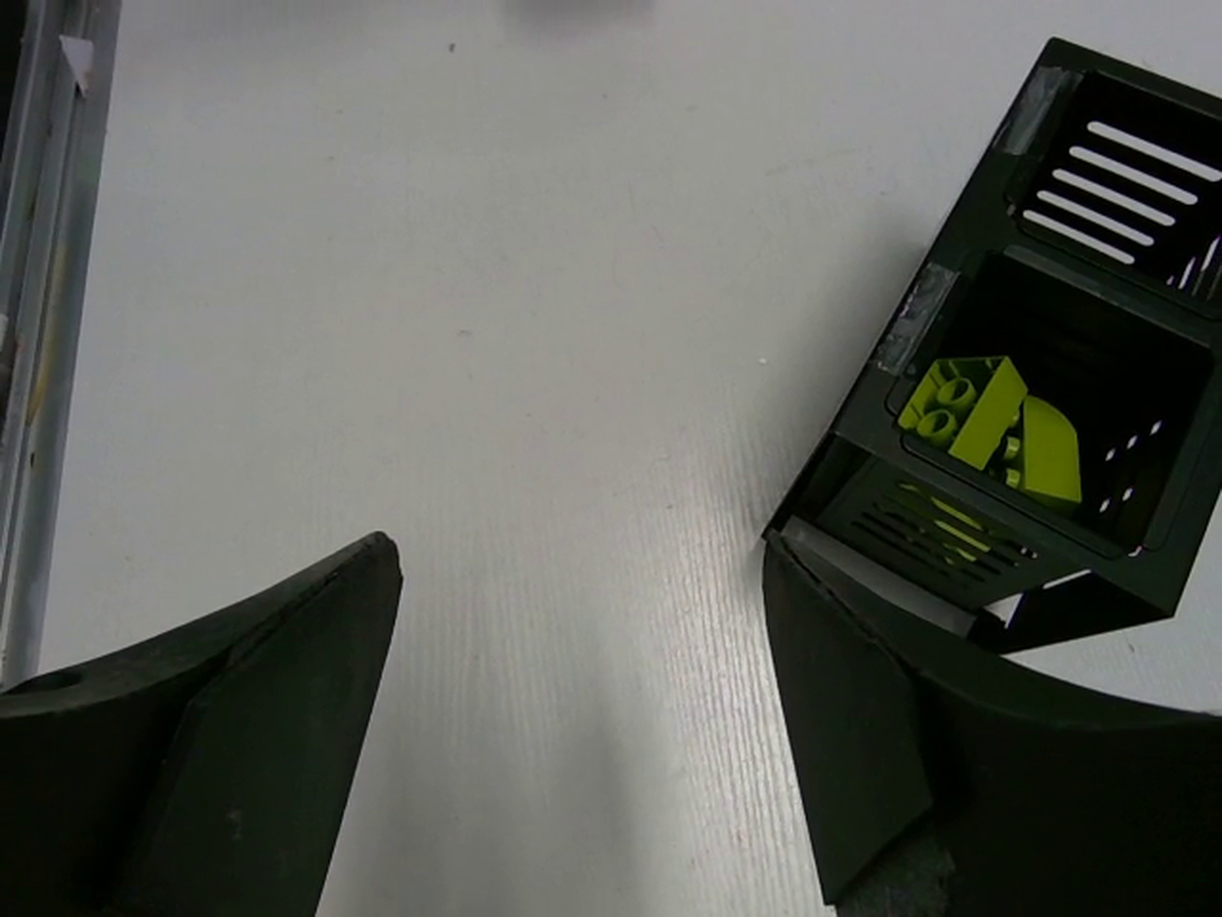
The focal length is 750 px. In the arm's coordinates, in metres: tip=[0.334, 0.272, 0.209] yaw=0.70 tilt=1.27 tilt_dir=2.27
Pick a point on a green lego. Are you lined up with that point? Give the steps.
Green lego: at (965, 402)
Spot straight below the gripper: (593, 671)
Offset right in the image ≈ 0.139 m
Offset up in the image ≈ 0.087 m
Image right, in the arm's axes = (cos(yaw), sin(yaw)) = (cos(0.70), sin(0.70)) = (0.765, 0.644)
Image up, in the arm's axes = (-sin(yaw), cos(yaw)) = (-0.644, 0.765)
Move = offset right * image right + offset up * image up = 0.139 * (0.765, 0.644) + 0.087 * (-0.644, 0.765) = (0.050, 0.156) m
New position = tip + move = (0.334, 0.272) + (0.050, 0.156) = (0.384, 0.428) m
Distance to move = sqrt(0.050^2 + 0.156^2) = 0.164 m
Lined up (within 0.02 m)? 0.164 >= 0.02, so no
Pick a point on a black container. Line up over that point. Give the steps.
Black container: at (1072, 266)
Spot straight below the gripper: (593, 671)
Offset right in the image ≈ 0.157 m
Offset up in the image ≈ 0.111 m
Image right, in the arm's axes = (cos(yaw), sin(yaw)) = (cos(0.70), sin(0.70)) = (0.765, 0.644)
Image up, in the arm's axes = (-sin(yaw), cos(yaw)) = (-0.644, 0.765)
Move = offset right * image right + offset up * image up = 0.157 * (0.765, 0.644) + 0.111 * (-0.644, 0.765) = (0.049, 0.186) m
New position = tip + move = (0.334, 0.272) + (0.049, 0.186) = (0.383, 0.458) m
Distance to move = sqrt(0.049^2 + 0.186^2) = 0.192 m
Lined up before moving (within 0.02 m)? 0.192 >= 0.02, so no
